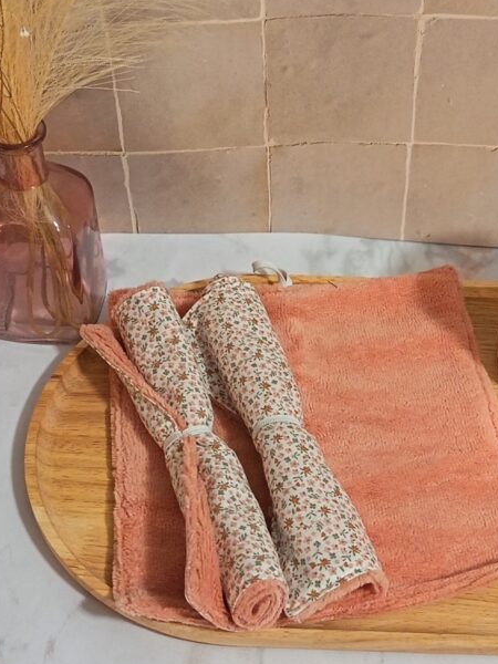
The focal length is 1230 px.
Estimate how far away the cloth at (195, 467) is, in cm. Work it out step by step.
Opposite edges: (123, 291), (256, 629)
Real span ≈ 22.2 cm
Span in the image = √((256 − 123)² + (629 − 291)²) = 363 px
Depth = focal length × real span ÷ span in the image = 1230 × 22.2 ÷ 363 = 75.2 cm
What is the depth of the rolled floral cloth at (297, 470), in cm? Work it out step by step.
Opposite edges: (223, 277), (334, 603)
Real span ≈ 21.4 cm
Span in the image = √((334 − 223)² + (603 − 277)²) = 344 px
Depth = focal length × real span ÷ span in the image = 1230 × 21.4 ÷ 344 = 76.5 cm
